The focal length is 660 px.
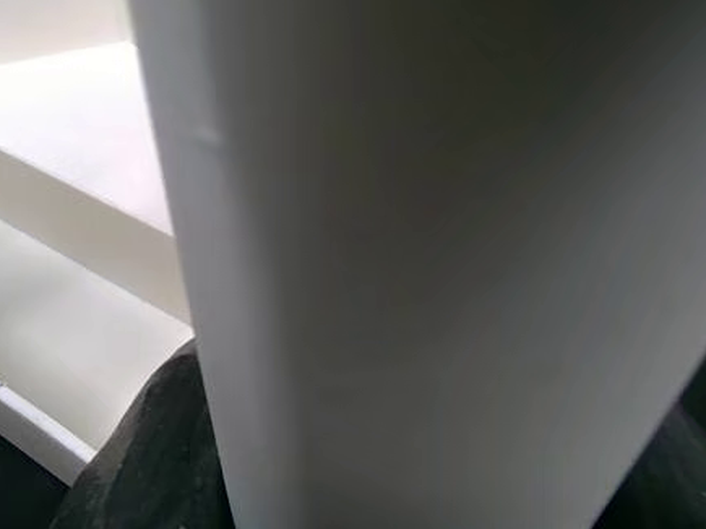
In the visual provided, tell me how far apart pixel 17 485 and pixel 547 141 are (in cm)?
15.2

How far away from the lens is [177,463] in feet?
0.198

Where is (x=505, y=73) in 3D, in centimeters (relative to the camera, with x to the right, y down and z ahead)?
(1.1, -1.3, 4.7)

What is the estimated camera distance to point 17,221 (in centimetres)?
21.1

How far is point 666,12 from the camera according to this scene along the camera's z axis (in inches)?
1.79

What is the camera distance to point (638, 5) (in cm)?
4.5

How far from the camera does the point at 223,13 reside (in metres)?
0.047

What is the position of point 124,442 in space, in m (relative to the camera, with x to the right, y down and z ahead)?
(-0.023, 0.018, 0.063)

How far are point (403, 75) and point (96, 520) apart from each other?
0.046 meters

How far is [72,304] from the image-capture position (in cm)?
19.1

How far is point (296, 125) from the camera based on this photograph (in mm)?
50

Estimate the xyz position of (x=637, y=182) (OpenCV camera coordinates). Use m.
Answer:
(0.022, -0.006, 0.052)

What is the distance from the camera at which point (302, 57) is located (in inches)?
1.87

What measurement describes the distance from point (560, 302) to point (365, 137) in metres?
0.022

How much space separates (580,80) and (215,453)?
4.5 centimetres

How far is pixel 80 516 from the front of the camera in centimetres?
5.8

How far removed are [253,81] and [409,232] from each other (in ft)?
0.056
